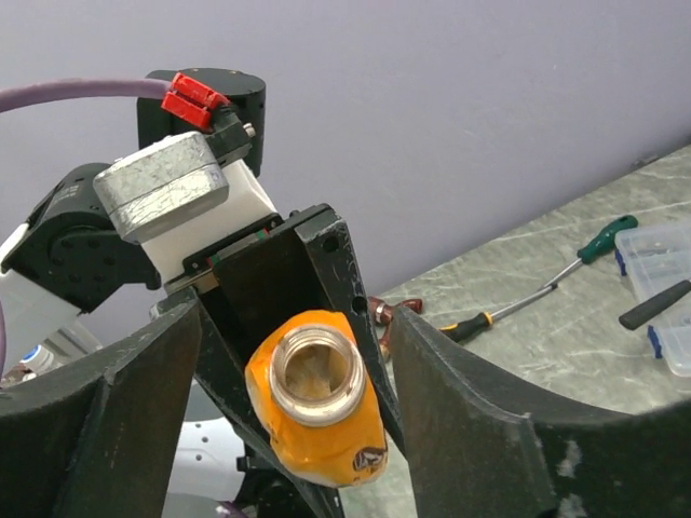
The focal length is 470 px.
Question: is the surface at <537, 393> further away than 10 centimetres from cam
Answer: No

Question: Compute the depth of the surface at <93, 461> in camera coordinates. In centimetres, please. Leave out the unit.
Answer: 7.7

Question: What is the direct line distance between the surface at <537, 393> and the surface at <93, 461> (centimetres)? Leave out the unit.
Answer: 7.7

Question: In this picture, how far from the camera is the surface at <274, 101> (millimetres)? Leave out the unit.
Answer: 562

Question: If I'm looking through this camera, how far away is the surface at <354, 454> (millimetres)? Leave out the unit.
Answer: 167

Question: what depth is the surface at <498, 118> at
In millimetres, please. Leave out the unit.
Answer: 655

